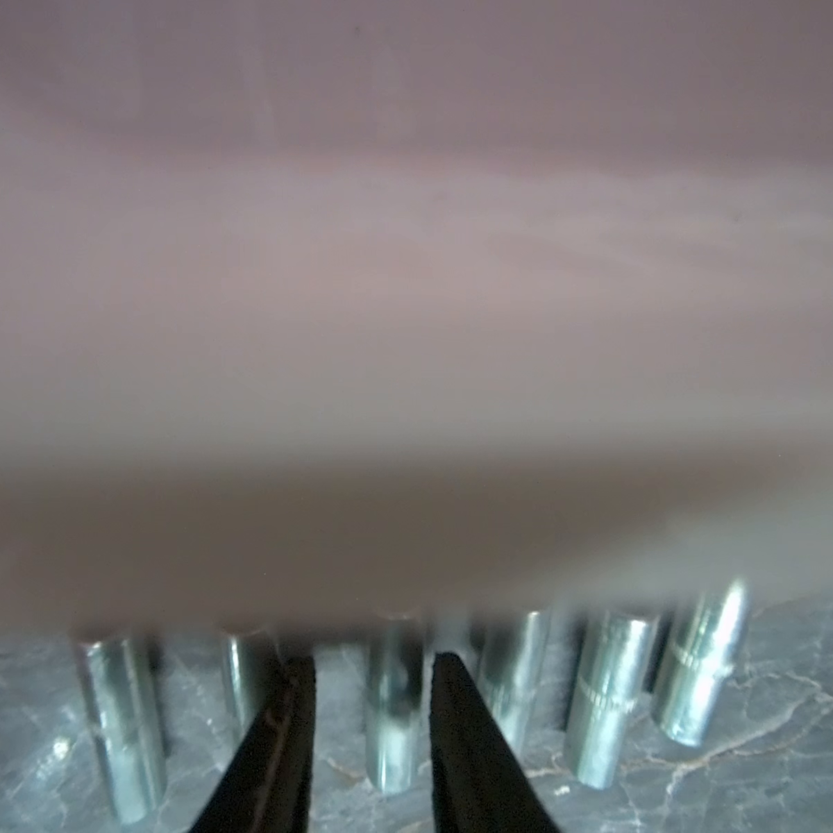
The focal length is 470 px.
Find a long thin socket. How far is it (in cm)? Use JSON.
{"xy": [698, 657], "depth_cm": 9.8}
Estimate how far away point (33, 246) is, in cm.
7.0
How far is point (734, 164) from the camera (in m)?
0.069
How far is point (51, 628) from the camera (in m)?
0.095
